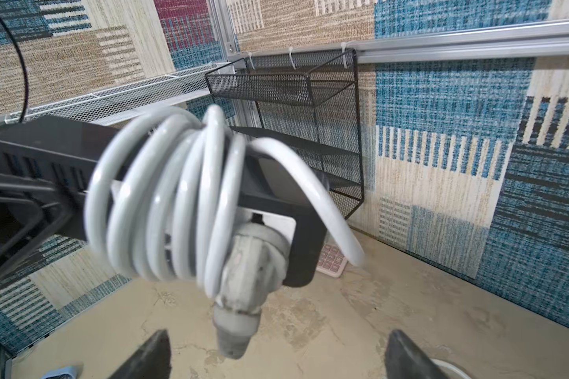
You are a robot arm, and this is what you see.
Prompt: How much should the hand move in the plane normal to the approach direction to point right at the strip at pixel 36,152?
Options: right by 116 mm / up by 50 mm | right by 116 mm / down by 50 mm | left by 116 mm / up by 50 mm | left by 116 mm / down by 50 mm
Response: left by 116 mm / up by 50 mm

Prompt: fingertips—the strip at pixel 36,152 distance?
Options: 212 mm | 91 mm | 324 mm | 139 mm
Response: 139 mm

